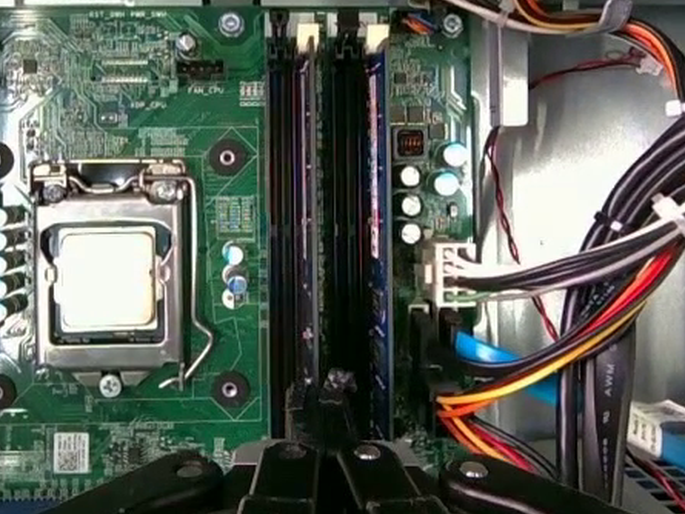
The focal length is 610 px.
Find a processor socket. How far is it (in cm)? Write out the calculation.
Position in the image: (103, 279)
Opposite edges: (113, 160), (113, 370)
Apparent size = 370 - 160 = 210 px
True size ≈ 6.6 cm
Distance = focal length · true size / apparent size = 610 · 6.6 / 210 = 19.2 cm
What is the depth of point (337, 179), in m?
0.193
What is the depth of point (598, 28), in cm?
17.6
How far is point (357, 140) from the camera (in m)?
0.190
